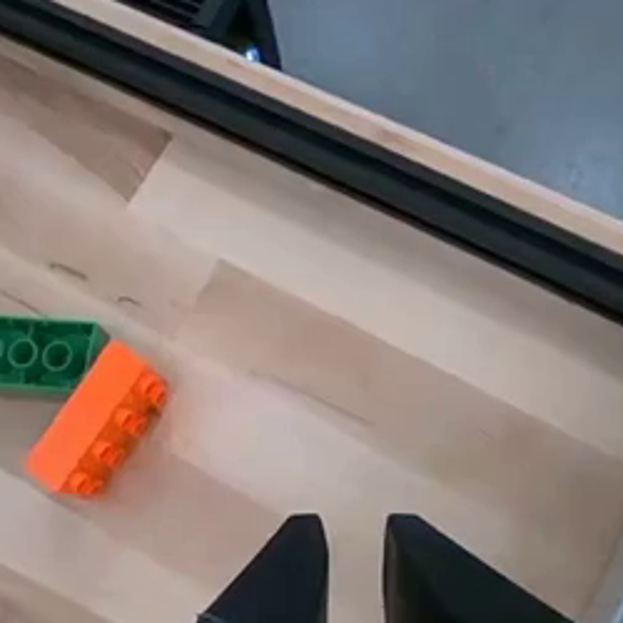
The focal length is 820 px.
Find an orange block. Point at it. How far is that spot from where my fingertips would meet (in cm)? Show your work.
Where the fingertips would meet: pixel (372, 555), depth ≈ 10.9 cm
Orange block: pixel (110, 409), depth ≈ 32.9 cm
Ahead = object depth - fingertip depth = 32.9 - 10.9 = 22.0 cm
Right of the fingertips ≈ -8.4 cm
Down from the fingertips ≈ -2.1 cm
Total distance = sqrt(ahead^2 + right^2 + down^2) = sqrt(22.0^2 + (-8.4)^2 + (-2.1)^2) = 23.6 cm
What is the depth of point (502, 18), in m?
1.305
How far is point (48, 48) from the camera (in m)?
0.406
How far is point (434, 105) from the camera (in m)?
1.285
